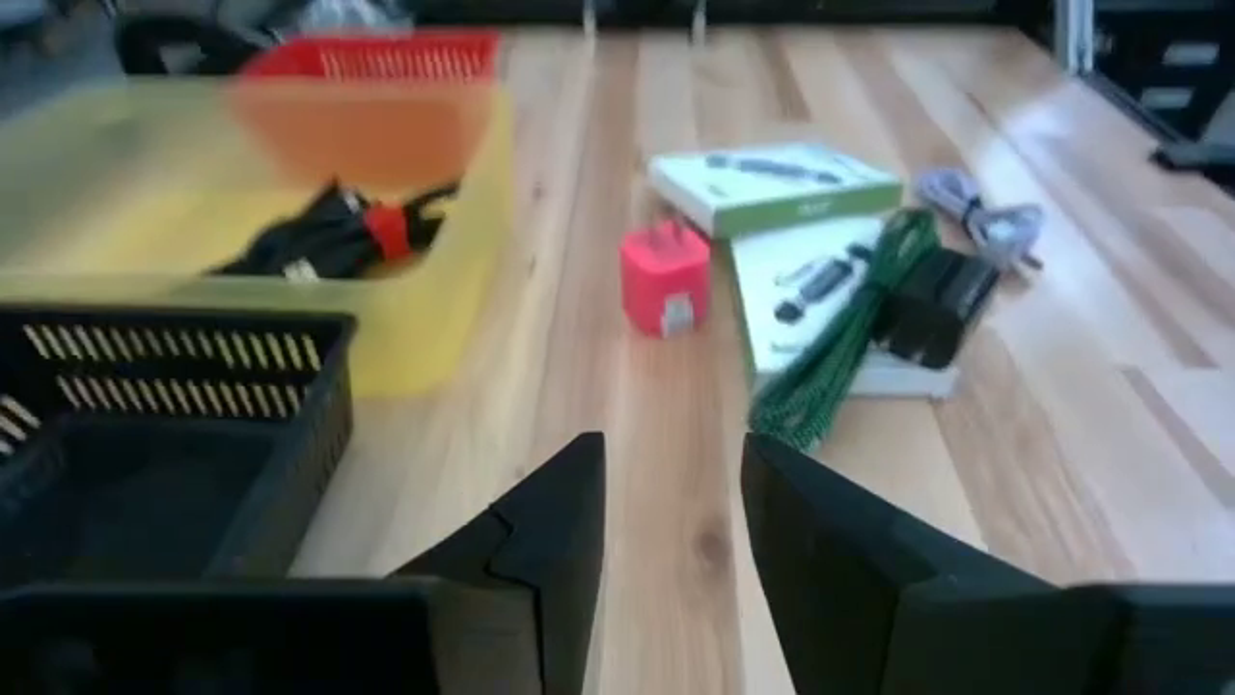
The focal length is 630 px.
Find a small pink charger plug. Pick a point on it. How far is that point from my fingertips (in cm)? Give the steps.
Where the fingertips would meet: at (679, 462), depth ≈ 11.0 cm
Small pink charger plug: at (666, 269), depth ≈ 27.1 cm
Ahead = object depth − fingertip depth = 27.1 − 11.0 = 16.1 cm
Right of the fingertips ≈ 0.9 cm
Down from the fingertips ≈ -5.5 cm
Total distance = √(ahead² + right² + down²) = √(16.1² + 0.9² + (-5.5)²) = 17.0 cm
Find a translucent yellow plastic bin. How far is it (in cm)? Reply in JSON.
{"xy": [143, 184], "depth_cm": 38.3}
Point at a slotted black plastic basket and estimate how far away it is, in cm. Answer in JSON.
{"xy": [178, 406], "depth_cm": 24.7}
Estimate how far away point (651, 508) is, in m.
0.23
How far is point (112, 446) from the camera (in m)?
0.24
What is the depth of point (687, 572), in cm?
21.0
